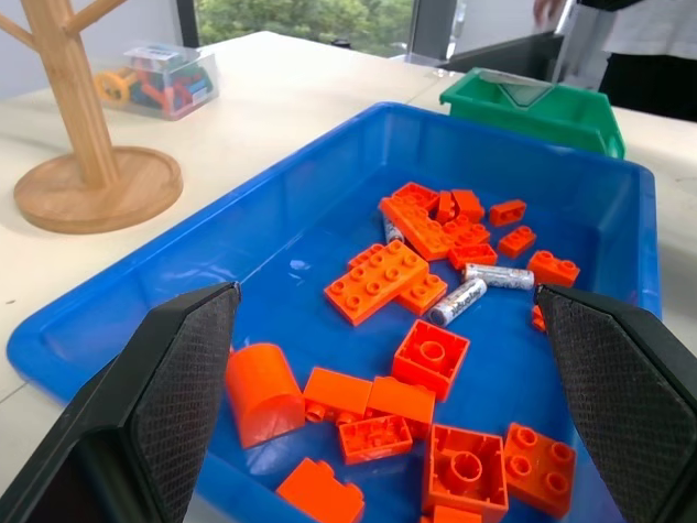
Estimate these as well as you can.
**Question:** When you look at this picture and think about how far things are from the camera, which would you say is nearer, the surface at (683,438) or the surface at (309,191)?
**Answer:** The surface at (683,438)

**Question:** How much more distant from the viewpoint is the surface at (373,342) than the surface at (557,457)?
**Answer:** 6.3 cm

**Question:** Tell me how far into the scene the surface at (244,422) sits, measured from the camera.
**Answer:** 18.5 cm

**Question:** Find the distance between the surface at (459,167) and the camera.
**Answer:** 39.5 cm

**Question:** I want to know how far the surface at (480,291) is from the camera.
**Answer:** 27.7 cm

